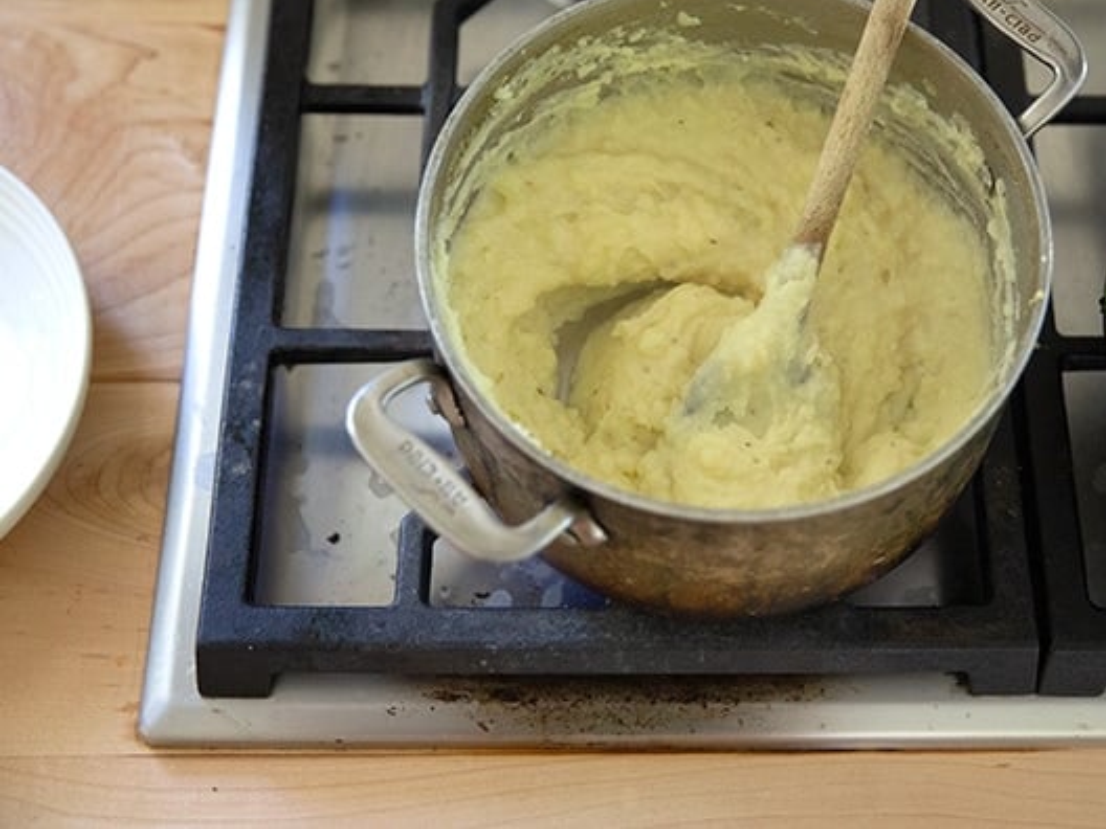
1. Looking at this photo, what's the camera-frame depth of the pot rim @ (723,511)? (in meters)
The camera is 0.878 m from the pot rim @ (723,511).
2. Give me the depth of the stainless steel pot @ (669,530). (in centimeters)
About 89.3 cm from the camera.
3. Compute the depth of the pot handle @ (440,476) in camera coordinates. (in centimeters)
Maybe 89.1 cm.
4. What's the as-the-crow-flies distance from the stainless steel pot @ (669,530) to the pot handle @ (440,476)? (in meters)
approx 0.080 m
